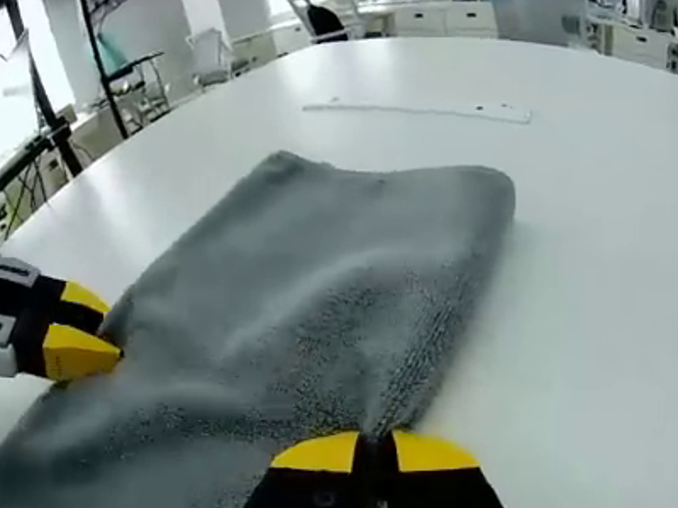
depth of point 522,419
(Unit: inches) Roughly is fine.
5in
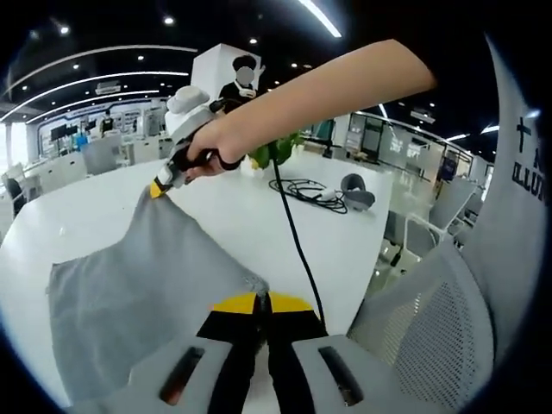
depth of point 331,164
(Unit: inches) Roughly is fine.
52in
